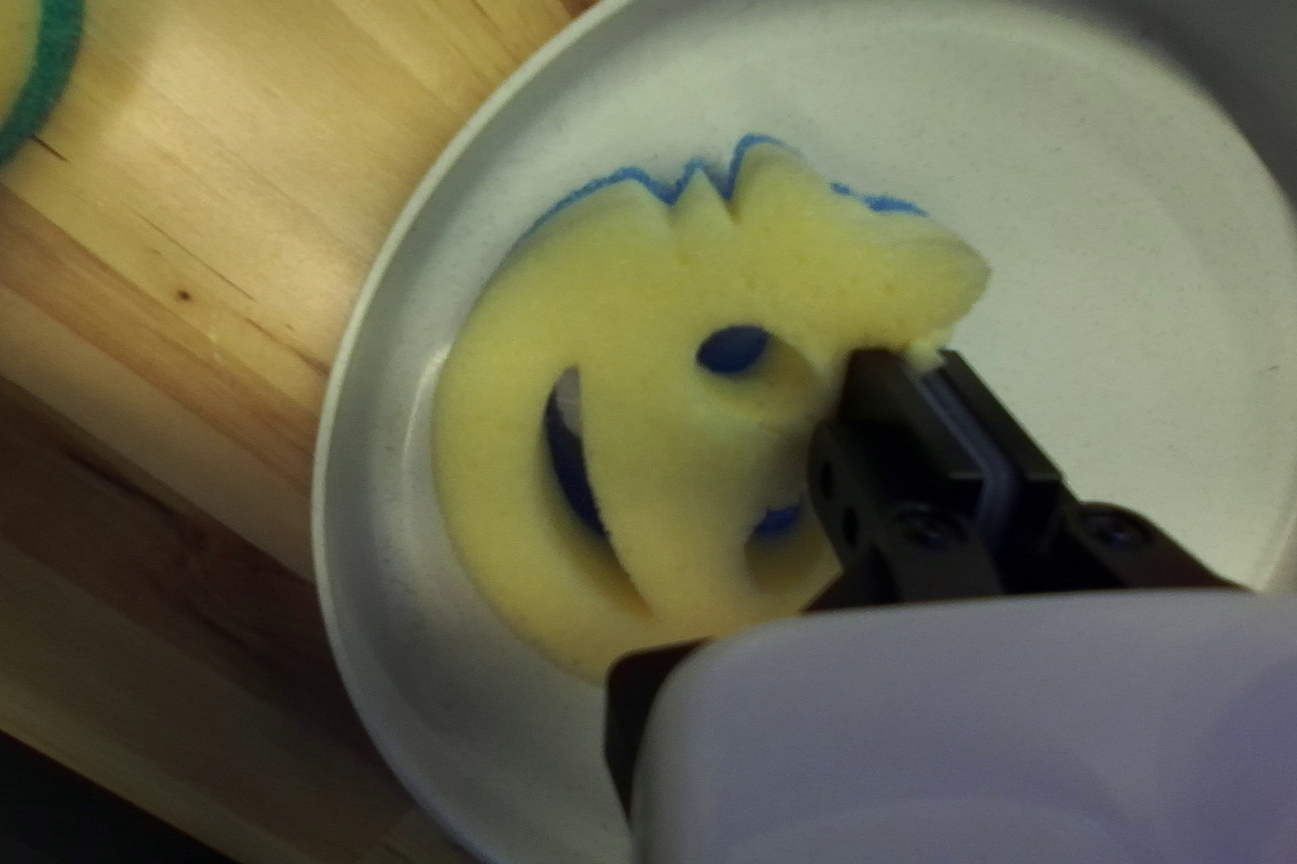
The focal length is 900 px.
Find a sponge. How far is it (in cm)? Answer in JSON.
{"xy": [660, 288], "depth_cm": 15.1}
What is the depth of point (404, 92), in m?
0.18
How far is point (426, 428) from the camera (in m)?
0.20
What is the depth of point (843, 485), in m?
0.14
